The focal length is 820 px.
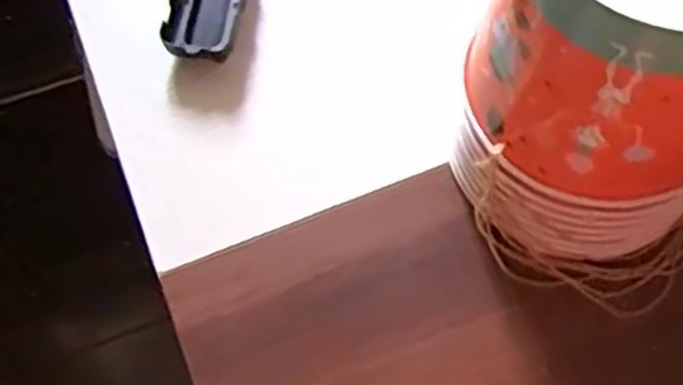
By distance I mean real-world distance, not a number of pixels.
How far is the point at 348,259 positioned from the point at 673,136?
8.44 inches

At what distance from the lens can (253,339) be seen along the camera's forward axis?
0.501 metres

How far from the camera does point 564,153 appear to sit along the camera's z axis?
1.410 ft

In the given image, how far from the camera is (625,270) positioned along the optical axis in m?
0.516

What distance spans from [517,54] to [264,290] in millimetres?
217

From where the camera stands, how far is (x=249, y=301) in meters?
0.512

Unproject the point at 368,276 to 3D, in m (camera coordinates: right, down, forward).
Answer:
(0.018, 0.052, 0.525)

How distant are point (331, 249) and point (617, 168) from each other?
18.8cm

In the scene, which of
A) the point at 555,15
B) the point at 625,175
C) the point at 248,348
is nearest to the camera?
the point at 555,15

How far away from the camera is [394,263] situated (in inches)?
20.80

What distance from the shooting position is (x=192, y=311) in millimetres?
504

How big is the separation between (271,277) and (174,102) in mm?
147

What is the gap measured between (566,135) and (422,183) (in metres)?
0.143

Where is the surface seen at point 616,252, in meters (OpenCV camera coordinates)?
(0.174, 0.037, 0.519)

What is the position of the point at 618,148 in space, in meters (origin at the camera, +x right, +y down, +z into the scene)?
(0.141, -0.023, 0.413)

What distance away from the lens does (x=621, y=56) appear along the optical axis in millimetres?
364

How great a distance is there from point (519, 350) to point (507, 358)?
10 millimetres

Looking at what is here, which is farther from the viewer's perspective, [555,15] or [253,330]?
[253,330]

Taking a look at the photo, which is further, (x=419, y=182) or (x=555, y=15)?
(x=419, y=182)

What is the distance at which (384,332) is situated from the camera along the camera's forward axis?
0.510m

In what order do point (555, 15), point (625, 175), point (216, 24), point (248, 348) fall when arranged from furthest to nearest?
point (216, 24), point (248, 348), point (625, 175), point (555, 15)

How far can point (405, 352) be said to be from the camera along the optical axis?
0.506 m
